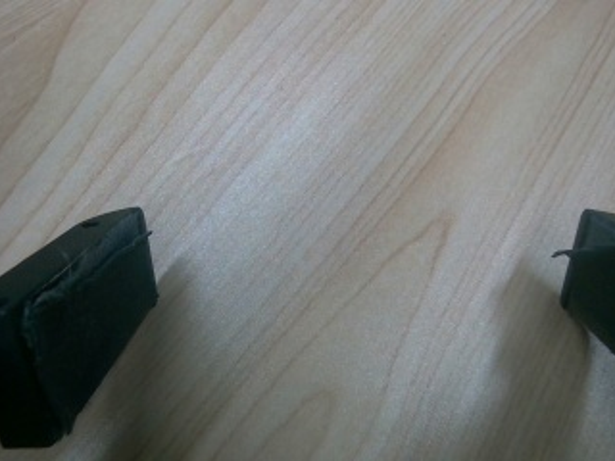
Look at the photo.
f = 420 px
Which is the far one, the spot at <350, 381> or the spot at <85, 377>?
A. the spot at <85, 377> B. the spot at <350, 381>

B. the spot at <350, 381>

Could you figure out which of the spot at <377, 200> and the spot at <135, 287> is farther away?
A. the spot at <377, 200> B. the spot at <135, 287>

A. the spot at <377, 200>

distance from camera to the spot at <195, 137>?
A. 1.0 inches B. 2.7 inches C. 1.6 inches D. 4.5 inches

D. 4.5 inches

If you stretched a string from the spot at <98, 390> straight to the spot at <377, 200>, how long would it be?
A. 3.0 inches B. 5.8 inches

A. 3.0 inches

Tell me how far into the scene the spot at <202, 239> sits, measured from the camera.
A. 0.9 inches B. 4.0 inches C. 8.3 inches D. 2.0 inches

B. 4.0 inches

Estimate the camera's range to the spot at <98, 390>.
A. 3.6 inches B. 1.7 inches C. 0.8 inches

A. 3.6 inches

I'm wondering how far the spot at <202, 239> is from the spot at <195, 137>. Use inches.

1.2 inches

What distance separates the spot at <135, 287> from the spot at <350, 381>?
A. 3.8 inches B. 1.9 inches

B. 1.9 inches

